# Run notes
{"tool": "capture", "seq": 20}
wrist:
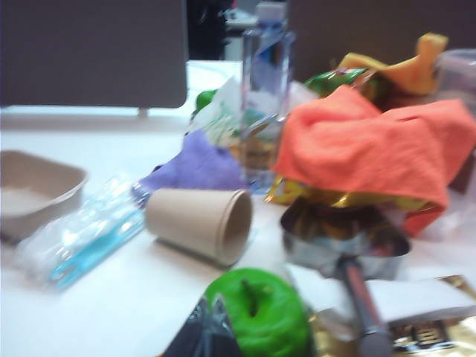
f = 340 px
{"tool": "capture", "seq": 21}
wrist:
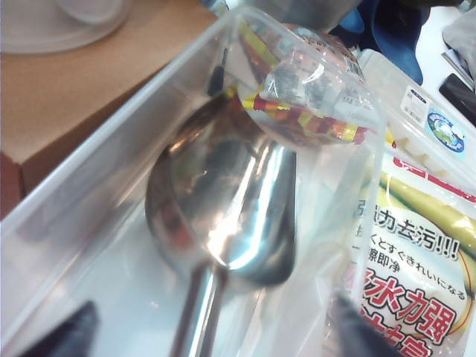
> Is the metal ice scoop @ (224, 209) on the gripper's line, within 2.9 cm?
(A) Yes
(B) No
(A) Yes
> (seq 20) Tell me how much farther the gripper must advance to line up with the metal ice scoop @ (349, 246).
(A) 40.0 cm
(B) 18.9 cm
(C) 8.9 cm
(B) 18.9 cm
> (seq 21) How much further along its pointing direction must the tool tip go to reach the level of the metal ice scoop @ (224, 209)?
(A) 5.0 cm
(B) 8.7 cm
(B) 8.7 cm
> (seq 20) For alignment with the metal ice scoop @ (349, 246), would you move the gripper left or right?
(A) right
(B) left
(A) right
